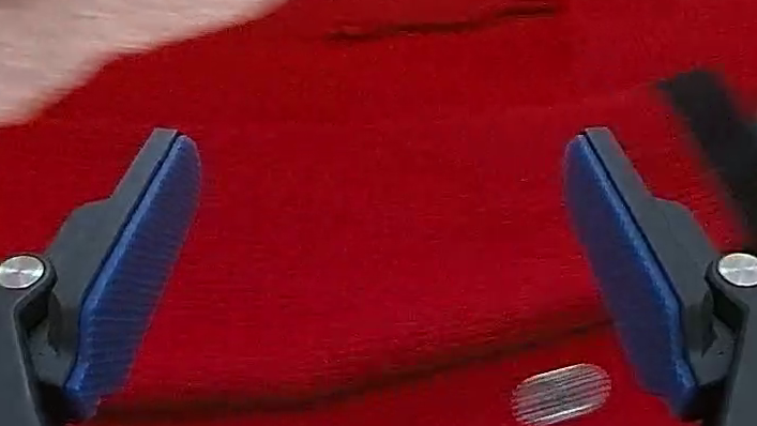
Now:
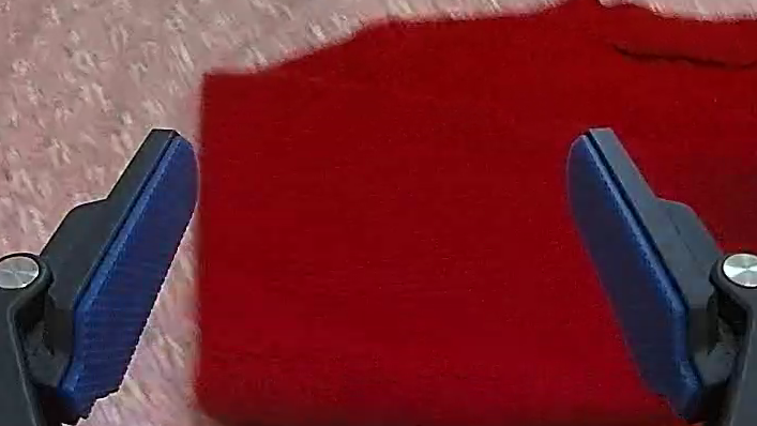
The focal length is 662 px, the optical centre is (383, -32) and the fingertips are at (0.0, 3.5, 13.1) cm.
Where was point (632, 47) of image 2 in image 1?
[354, 30]
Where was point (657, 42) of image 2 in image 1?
[382, 19]
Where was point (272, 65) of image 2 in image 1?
[30, 116]
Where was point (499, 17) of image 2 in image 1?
[215, 31]
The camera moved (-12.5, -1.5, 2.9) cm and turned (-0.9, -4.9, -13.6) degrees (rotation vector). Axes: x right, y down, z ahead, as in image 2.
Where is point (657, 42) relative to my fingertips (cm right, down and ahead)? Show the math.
Match in image 1: (382, 19)
Lens distortion: too large to triangulate
Estimated depth ≈ 32.7 cm
Right of the camera ≈ 14.5 cm
Down from the camera ≈ 3.9 cm
Offset = (right, down, depth) − fingertips = (14.5, 3.9, 32.7) − (0.0, 3.5, 13.1) = (14.5, 0.4, 19.6) cm
Would closing now pinch that exact spot? no
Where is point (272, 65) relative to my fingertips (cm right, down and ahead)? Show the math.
Match in image 1: (30, 116)
Lens distortion: too large to triangulate
Estimated depth ≈ 28.3 cm
Right of the camera = (x − centre x) × depth / focal length = (272 − 383) × 28.3 / 662 = -4.7 cm
Down from the camera = (y − centre y) × depth / focal length = (65 − (-32)) × 28.3 / 662 = 4.1 cm
Offset = (right, down, depth) − fingertips = (-4.7, 4.1, 28.3) − (0.0, 3.5, 13.1) = (-4.7, 0.6, 15.2) cm
Would closing now pinch that exact spot? no
